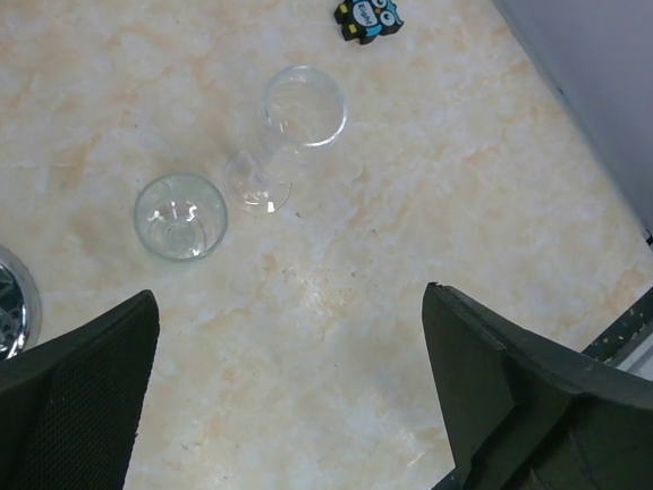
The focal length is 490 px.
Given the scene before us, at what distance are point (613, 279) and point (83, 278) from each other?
597 millimetres

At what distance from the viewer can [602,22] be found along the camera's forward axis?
1.984 ft

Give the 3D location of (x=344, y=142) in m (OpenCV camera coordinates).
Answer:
(0.018, -0.111, 0.529)

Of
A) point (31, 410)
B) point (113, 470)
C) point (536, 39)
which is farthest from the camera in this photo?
point (536, 39)

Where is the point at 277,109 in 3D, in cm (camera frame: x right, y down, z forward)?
(-3.3, -8.9, 31.9)

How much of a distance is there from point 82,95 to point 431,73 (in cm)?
38.4

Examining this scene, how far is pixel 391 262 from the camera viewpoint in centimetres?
52.4

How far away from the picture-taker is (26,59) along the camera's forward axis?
439mm

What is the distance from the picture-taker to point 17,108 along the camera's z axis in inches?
16.94

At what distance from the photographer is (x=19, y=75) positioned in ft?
1.43

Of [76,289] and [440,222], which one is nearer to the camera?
[76,289]

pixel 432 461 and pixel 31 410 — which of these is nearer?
pixel 31 410

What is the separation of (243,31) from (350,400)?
1.307 feet

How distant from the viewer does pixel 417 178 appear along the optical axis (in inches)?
21.67

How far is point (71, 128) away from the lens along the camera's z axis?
44.3 cm

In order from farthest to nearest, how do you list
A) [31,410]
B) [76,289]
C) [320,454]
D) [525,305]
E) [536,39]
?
1. [536,39]
2. [525,305]
3. [320,454]
4. [76,289]
5. [31,410]

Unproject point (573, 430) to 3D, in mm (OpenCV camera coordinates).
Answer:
(36, 27, 73)

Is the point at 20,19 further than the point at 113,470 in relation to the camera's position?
Yes

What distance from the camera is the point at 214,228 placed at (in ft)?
1.34

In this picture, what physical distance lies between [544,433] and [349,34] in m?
0.53

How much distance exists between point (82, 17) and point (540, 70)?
54.1 centimetres

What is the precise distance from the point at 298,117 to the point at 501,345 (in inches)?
9.93

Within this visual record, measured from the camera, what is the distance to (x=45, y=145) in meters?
0.43
